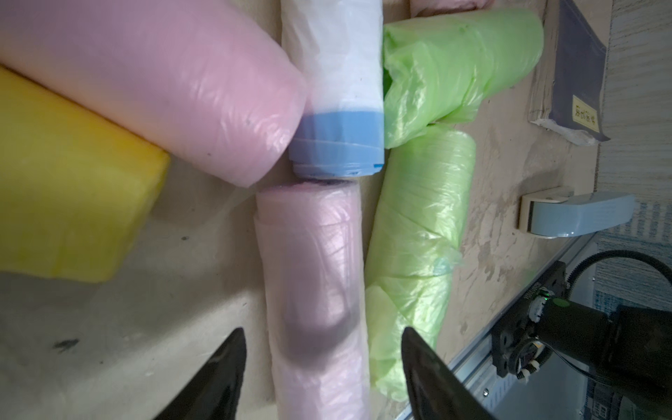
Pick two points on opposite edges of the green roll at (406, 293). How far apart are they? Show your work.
Real size: about 14.4 cm
Endpoints: (386, 395), (440, 124)
Apparent size = sqrt((440 - 386)^2 + (395 - 124)^2) = 276 px
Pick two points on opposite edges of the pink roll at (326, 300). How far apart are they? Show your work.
Real size: about 4.4 cm
Endpoints: (267, 304), (363, 299)
Apparent size = sqrt((363 - 267)^2 + (304 - 299)^2) = 96 px
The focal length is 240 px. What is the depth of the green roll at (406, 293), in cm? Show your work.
Depth = focal length * real size / apparent size = 240 * 14.4 / 276 = 12.5 cm
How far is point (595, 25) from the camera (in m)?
0.318
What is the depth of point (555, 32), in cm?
24.3
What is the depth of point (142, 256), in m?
0.098
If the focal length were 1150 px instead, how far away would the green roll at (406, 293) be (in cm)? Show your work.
Depth = focal length * real size / apparent size = 1150 * 14.4 / 276 = 60.0 cm
